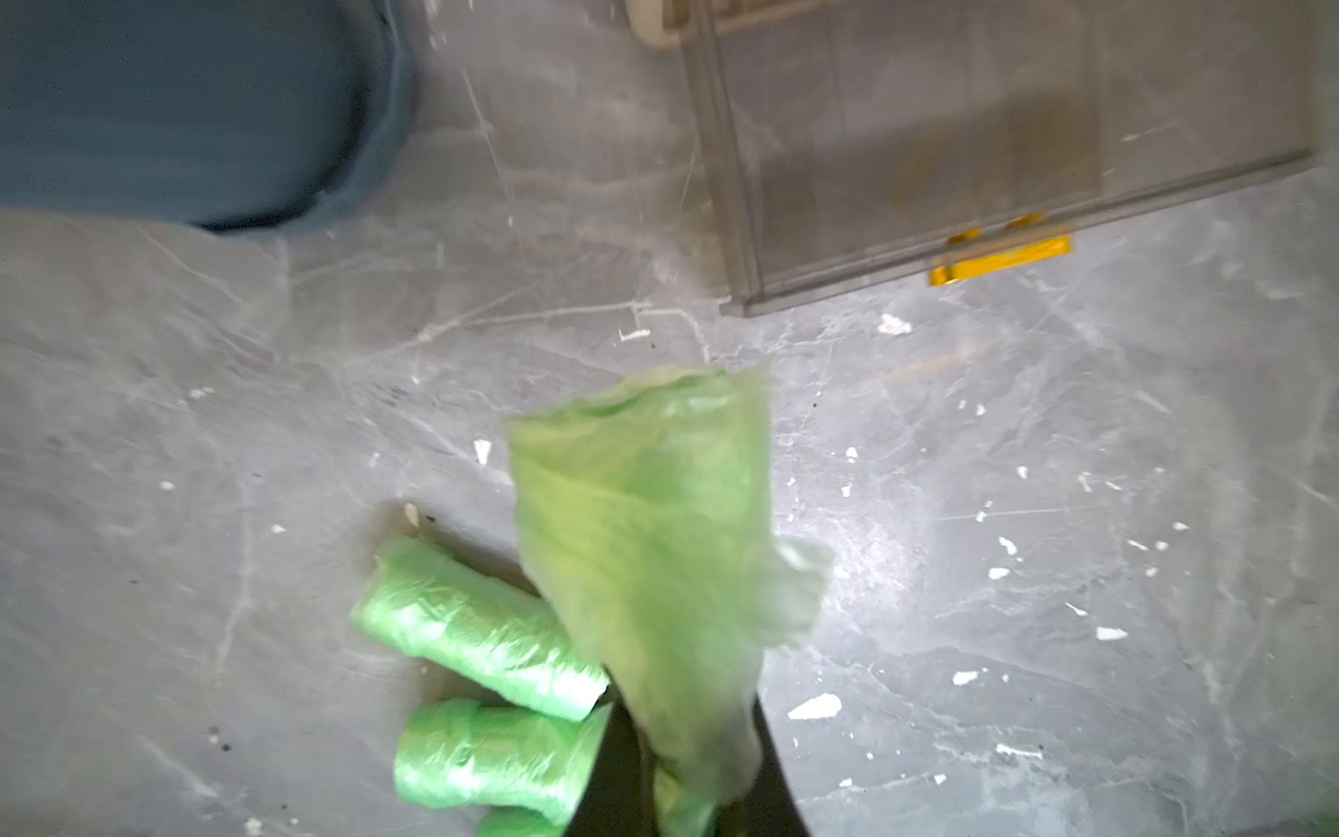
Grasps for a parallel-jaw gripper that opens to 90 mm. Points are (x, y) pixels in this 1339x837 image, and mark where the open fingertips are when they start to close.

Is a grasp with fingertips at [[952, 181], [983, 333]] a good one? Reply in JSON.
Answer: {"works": true}

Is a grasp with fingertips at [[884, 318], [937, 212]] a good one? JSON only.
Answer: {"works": true}

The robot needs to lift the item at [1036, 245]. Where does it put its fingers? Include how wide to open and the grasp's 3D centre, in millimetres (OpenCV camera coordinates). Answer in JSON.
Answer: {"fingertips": [[882, 232], [897, 323]], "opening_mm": 33, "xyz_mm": [84, -46, 181]}

